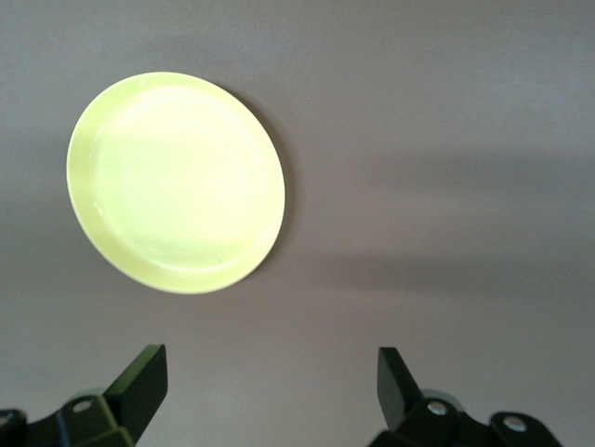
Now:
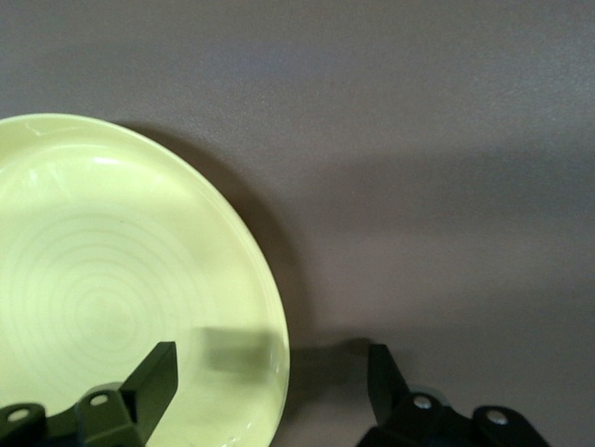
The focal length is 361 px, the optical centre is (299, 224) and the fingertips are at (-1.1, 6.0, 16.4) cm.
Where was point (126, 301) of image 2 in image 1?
[196, 177]
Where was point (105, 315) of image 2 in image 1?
[182, 185]
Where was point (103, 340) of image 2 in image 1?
[179, 199]
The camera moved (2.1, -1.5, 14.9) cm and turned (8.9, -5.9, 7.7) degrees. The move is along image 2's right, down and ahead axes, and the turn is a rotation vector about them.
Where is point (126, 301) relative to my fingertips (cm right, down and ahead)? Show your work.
Match in image 1: (196, 177)
Lens distortion: small
With the camera's turn undone = (196, 177) rotated by (-8.9, 5.9, -7.7) degrees = (234, 245)
Shift in x = 234 - 126 = 108 px
Pixels from centre = 234 - 299 = -65 px
Depth = (focal length * move right - pixels from centre * move ahead) / shift = (361 * 2.1 - (-65) * 14.9) / 108 = (758.1 - (-968.5)) / 108 = 1726.6 / 108 = 16.0 cm
Right of the camera = (x - centre x) * depth / focal length = (126 - 299) * 16.0 / 361 = -7.7 cm
Down from the camera = (y - centre y) * depth / focal length = (301 - 224) * 16.0 / 361 = 3.4 cm
Offset = (right, down, depth) - fingertips = (-7.7, 3.4, 16.0) - (-1.1, 6.0, 16.4) = (-6.6, -2.6, -0.4) cm
Between the fingers? no
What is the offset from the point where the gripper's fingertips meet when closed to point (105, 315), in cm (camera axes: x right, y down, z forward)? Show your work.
Match in image 1: (182, 185)
Lens distortion: small
With the camera's turn undone = (182, 185) rotated by (-8.9, 5.9, -7.7) degrees = (222, 255)
Shift in x = 222 - 105 = 117 px
Pixels from centre = 222 - 299 = -77 px
Depth = (focal length * move right - pixels from centre * move ahead) / shift = (361 * 2.1 - (-77) * 14.9) / 117 = (758.1 - (-1147.3)) / 117 = 1905.4 / 117 = 16.3 cm
Right of the camera = (x - centre x) * depth / focal length = (105 - 299) * 16.3 / 361 = -8.8 cm
Down from the camera = (y - centre y) * depth / focal length = (315 - 224) * 16.3 / 361 = 4.1 cm
Offset = (right, down, depth) - fingertips = (-8.8, 4.1, 16.3) - (-1.1, 6.0, 16.4) = (-7.7, -1.9, -0.1) cm
Between the fingers? no
